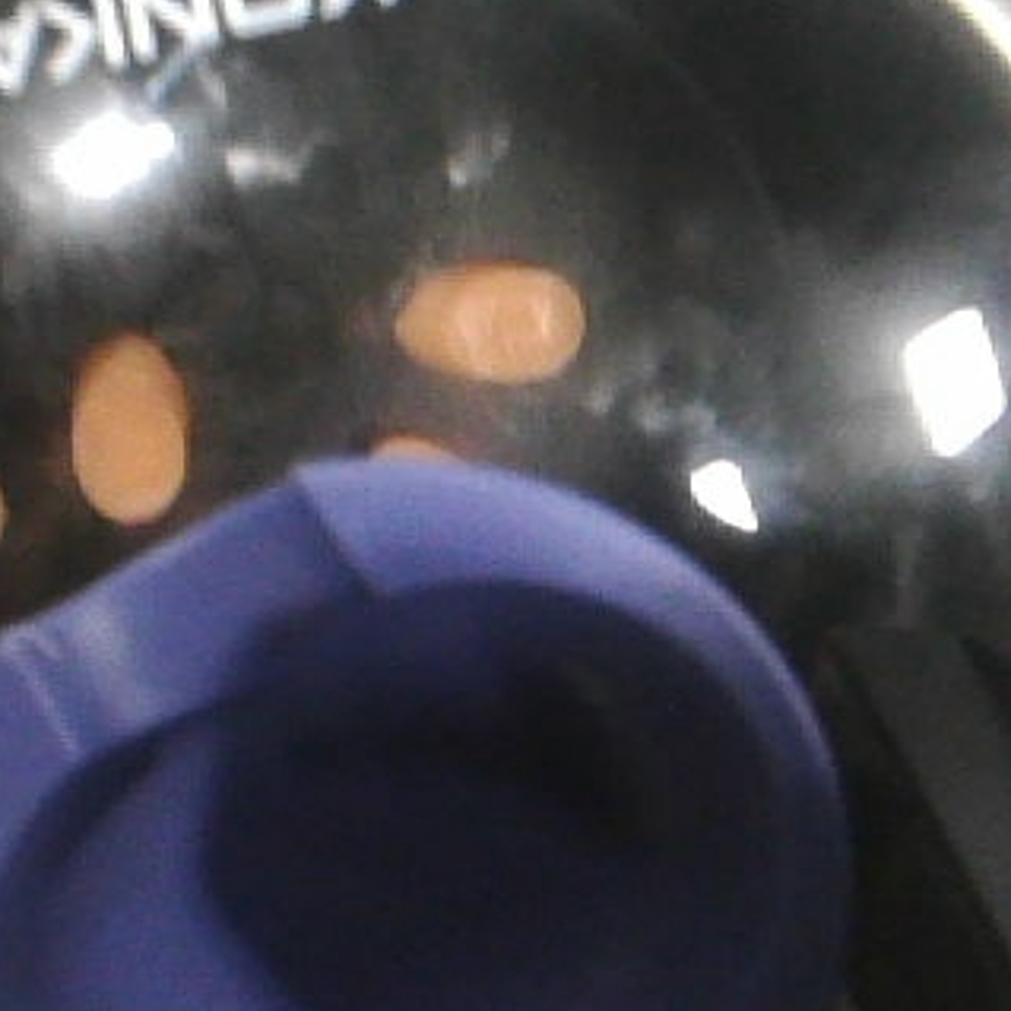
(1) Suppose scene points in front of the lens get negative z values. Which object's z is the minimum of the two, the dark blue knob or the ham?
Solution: The ham.
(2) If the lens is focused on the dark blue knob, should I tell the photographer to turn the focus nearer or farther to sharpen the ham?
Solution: Farther.
